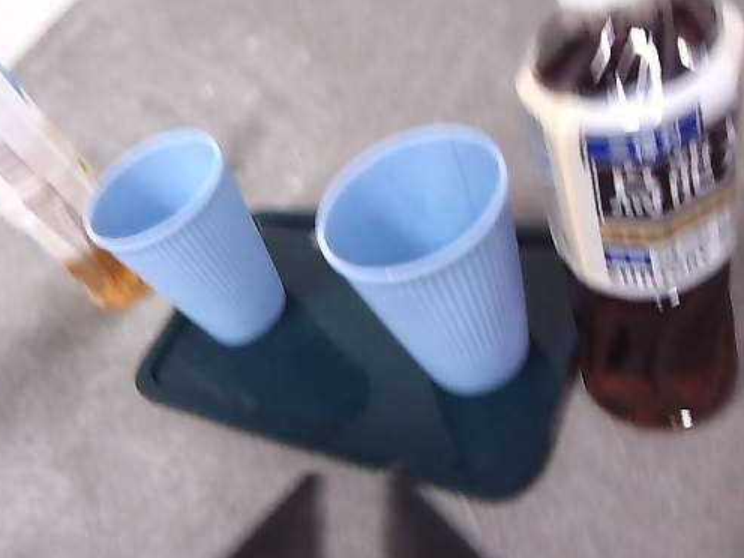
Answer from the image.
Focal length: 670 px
<question>Along the approach axis only, how far from the fingertips to the tray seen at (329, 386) (cm)? Tell me briefly.</question>
<answer>About 22.4 centimeters along the axis.</answer>
<question>Operator check: the tray left or right of TCP? Tell me briefly.</question>
<answer>Looks like left.</answer>
